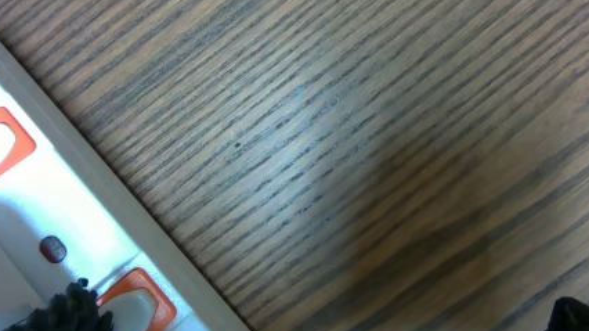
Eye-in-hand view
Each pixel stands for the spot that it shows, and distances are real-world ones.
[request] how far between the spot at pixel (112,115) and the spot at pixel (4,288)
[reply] Approximately 2.2 in.
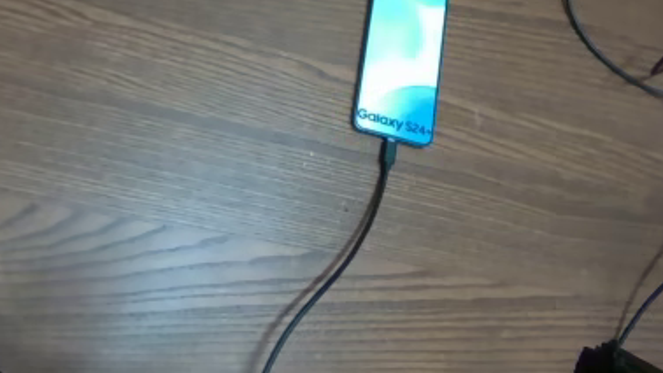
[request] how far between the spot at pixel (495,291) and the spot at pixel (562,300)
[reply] Approximately 2.9 in.
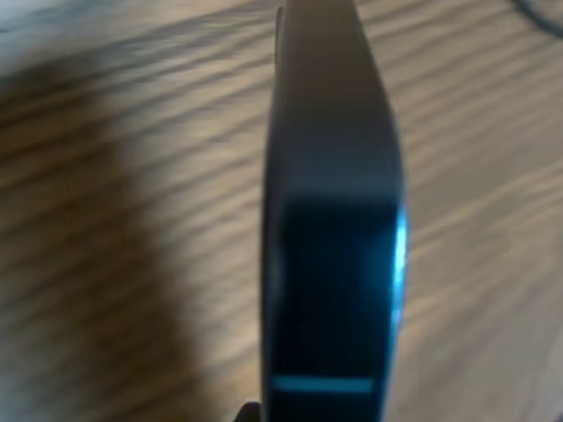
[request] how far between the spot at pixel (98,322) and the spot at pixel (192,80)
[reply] Approximately 2.7 in.
